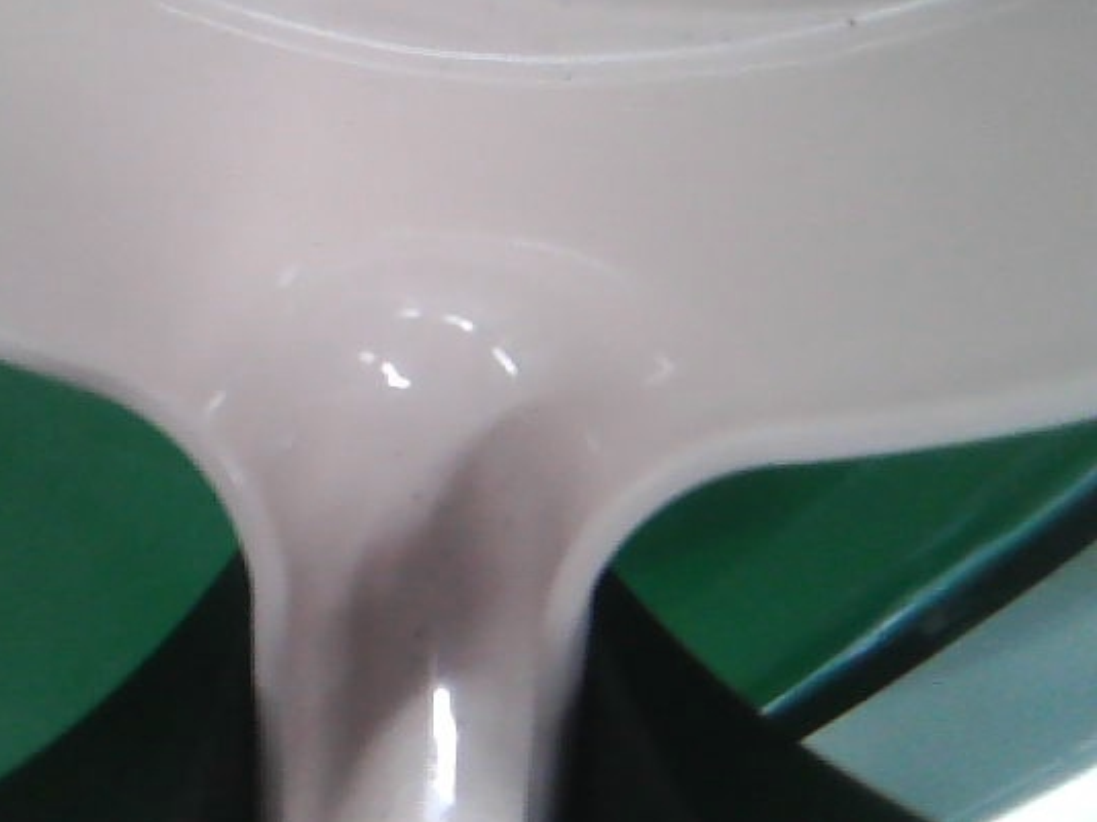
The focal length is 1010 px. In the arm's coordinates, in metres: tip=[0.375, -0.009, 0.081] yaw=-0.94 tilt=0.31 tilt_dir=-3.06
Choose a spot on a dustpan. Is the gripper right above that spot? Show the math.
Dustpan: at (401, 722)
Spot straight below the gripper: (416, 598)
Error right in the image ~ 0.002 m
Error up in the image ~ 0.006 m (measured parallel to the ground, though from here the point appears below the landing spot)
Image right, in the arm's axes = (cos(yaw), sin(yaw)) = (cos(-0.94), sin(-0.94)) = (0.590, -0.808)
Image up, in the arm's axes = (-sin(yaw), cos(yaw)) = (0.808, 0.590)
Move = error right * image right + error up * image up = 0.002 * (0.590, -0.808) + 0.006 * (0.808, 0.590) = (0.006, 0.002) m
Goal = tip + move = (0.375, -0.009) + (0.006, 0.002) = (0.381, -0.007) m
Length of the move = sqrt(0.006**2 + 0.002**2) = 0.006 m
Lined up (within 0.02 m)? 0.006 < 0.02, so yes
